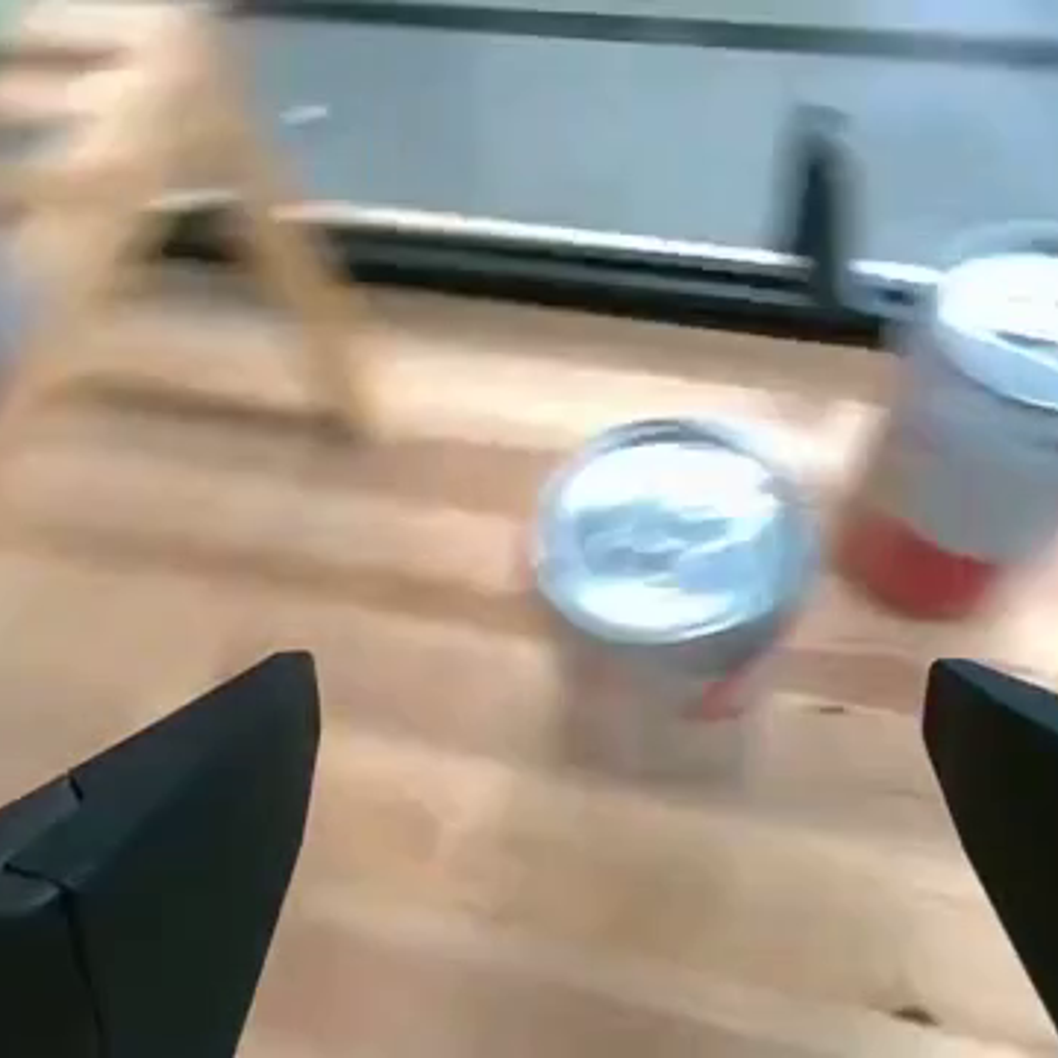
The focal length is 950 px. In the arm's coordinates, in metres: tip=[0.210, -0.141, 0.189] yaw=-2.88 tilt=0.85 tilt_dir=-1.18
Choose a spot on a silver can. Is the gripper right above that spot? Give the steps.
Silver can: pixel (671, 574)
Where the gripper would land: (686, 894)
Offset right in the image ≈ 0.002 m
Offset up in the image ≈ 0.051 m
Image right, in the arm's axes = (cos(yaw), sin(yaw)) = (cos(-2.88), sin(-2.88)) = (-0.966, -0.259)
Image up, in the arm's axes = (-sin(yaw), cos(yaw)) = (0.259, -0.966)
Move = offset right · image right + offset up · image up = 0.002 · (-0.966, -0.259) + 0.051 · (0.259, -0.966) = (0.011, -0.050) m
New position = tip + move = (0.210, -0.141) + (0.011, -0.050) = (0.221, -0.191) m
Distance to move = √(0.011² + (-0.050)²) = 0.051 m
Lined up (within 0.02 m)? 0.051 ≥ 0.02, so no
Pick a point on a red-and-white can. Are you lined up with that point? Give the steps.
Red-and-white can: pixel (1033, 412)
Where the gripper would land: (686, 894)
Offset right in the image ≈ 0.086 m
Offset up in the image ≈ 0.090 m
Image right, in the arm's axes = (cos(yaw), sin(yaw)) = (cos(-2.88), sin(-2.88)) = (-0.966, -0.259)
Image up, in the arm's axes = (-sin(yaw), cos(yaw)) = (0.259, -0.966)
Move = offset right · image right + offset up · image up = 0.086 · (-0.966, -0.259) + 0.090 · (0.259, -0.966) = (-0.060, -0.109) m
New position = tip + move = (0.210, -0.141) + (-0.060, -0.109) = (0.150, -0.250) m
Distance to move = √((-0.060)² + (-0.109)²) = 0.124 m
Lined up (within 0.02 m)? 0.124 ≥ 0.02, so no
